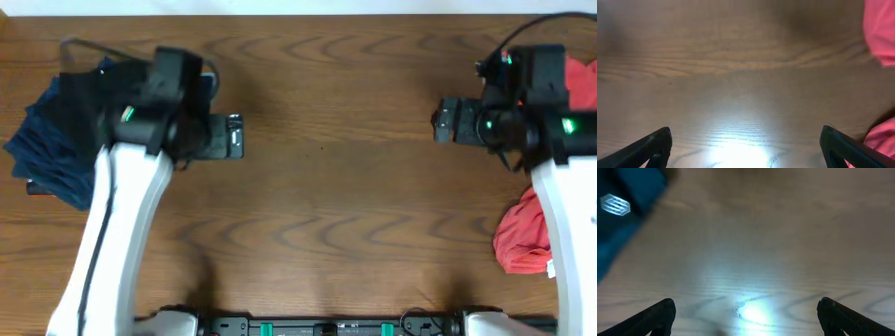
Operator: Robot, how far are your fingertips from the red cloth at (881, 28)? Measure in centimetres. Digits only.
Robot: 37.4
